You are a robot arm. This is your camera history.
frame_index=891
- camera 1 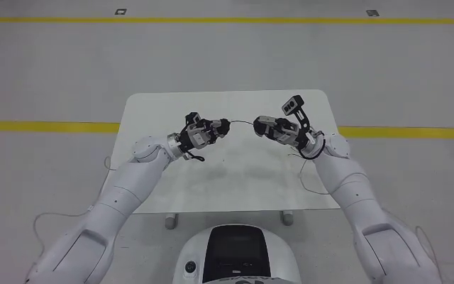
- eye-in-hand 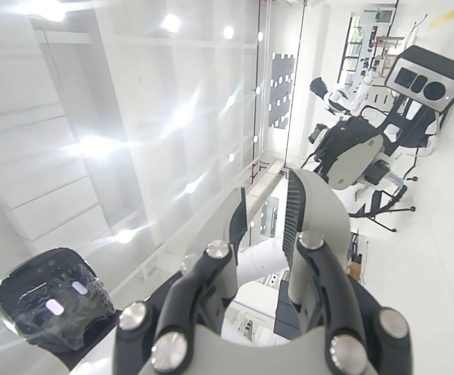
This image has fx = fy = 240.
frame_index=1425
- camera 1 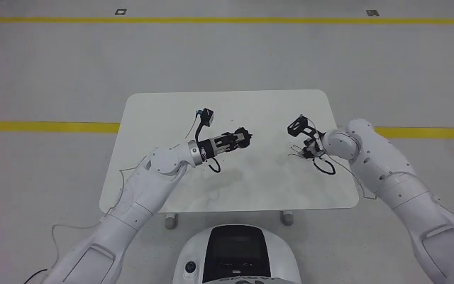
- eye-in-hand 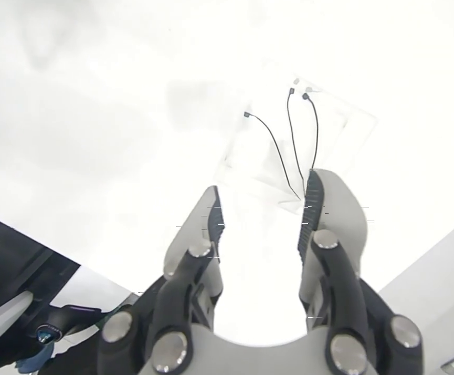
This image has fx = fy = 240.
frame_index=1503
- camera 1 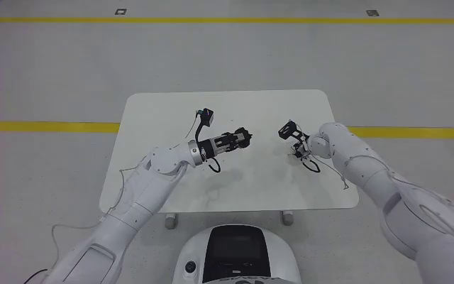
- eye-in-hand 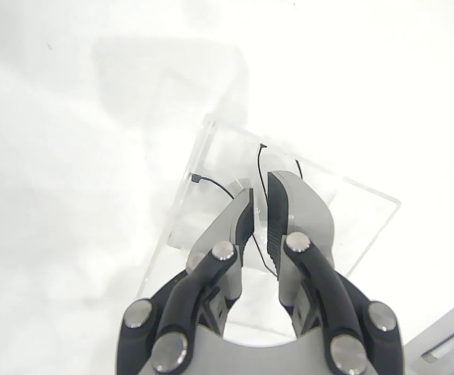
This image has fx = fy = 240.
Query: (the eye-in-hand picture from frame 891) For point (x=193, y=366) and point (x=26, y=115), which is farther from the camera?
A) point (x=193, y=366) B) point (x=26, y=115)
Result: B)
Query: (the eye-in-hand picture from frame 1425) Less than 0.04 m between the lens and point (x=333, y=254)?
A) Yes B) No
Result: B)
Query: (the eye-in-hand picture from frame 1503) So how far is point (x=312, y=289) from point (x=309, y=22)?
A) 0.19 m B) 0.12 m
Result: B)
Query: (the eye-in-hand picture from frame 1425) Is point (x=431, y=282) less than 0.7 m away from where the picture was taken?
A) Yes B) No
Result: B)
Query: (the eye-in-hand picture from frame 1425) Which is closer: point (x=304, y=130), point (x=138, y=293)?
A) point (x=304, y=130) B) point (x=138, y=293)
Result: A)
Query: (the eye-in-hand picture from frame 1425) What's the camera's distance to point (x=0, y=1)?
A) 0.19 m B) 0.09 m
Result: A)
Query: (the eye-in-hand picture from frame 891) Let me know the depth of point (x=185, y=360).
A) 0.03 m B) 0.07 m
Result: B)
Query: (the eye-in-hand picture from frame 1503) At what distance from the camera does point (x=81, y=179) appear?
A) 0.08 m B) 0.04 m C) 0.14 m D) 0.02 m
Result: C)
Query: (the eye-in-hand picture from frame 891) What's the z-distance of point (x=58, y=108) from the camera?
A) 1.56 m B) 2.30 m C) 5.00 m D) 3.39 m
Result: D)
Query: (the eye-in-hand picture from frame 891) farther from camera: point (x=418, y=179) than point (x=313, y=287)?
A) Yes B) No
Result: A)
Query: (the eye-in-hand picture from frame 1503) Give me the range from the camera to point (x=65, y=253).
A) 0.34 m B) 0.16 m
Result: B)
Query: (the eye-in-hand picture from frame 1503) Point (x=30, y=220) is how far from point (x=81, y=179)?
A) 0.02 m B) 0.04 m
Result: B)
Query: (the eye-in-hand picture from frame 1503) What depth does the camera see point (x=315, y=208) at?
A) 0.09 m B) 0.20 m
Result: A)
